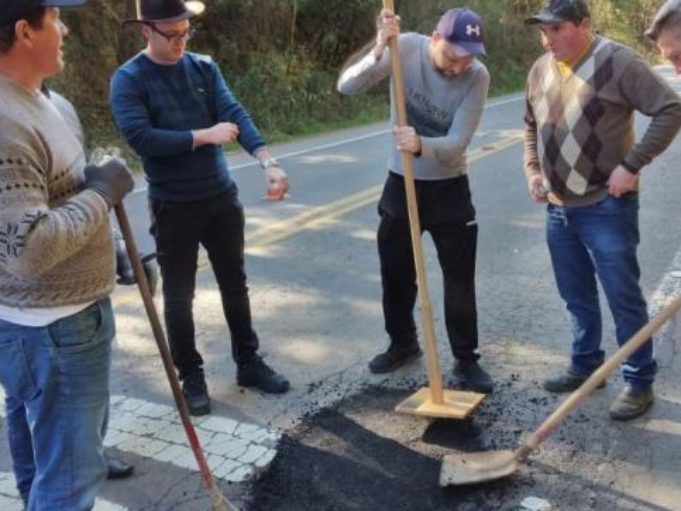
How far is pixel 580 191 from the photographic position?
360cm

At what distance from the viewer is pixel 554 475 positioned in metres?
3.11

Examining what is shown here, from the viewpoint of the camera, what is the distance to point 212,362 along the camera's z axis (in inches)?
177

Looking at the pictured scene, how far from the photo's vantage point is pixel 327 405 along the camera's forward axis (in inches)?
151

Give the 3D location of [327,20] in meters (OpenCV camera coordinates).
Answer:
(-0.32, -6.19, 19.40)

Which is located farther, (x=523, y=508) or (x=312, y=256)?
(x=312, y=256)

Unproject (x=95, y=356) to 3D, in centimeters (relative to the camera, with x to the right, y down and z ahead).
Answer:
(-76, 31, 229)

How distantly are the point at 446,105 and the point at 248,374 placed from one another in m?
1.83

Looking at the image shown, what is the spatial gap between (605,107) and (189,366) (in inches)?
98.3

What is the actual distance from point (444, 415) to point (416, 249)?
816 mm

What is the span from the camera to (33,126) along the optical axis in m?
2.04

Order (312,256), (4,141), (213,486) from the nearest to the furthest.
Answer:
1. (4,141)
2. (213,486)
3. (312,256)

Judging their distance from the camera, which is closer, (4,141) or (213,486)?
(4,141)

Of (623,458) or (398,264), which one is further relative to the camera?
(398,264)

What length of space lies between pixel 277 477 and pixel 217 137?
161 centimetres

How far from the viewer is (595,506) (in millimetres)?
2880

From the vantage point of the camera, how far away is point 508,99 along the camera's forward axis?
887 inches

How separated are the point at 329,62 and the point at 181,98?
16.2 meters

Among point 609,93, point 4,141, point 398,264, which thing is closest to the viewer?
point 4,141

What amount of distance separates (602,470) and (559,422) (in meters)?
0.29

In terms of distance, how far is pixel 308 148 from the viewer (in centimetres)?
1264

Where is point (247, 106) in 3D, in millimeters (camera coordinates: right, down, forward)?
(-1949, -3129, 15535)

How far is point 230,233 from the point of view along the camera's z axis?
3983 mm
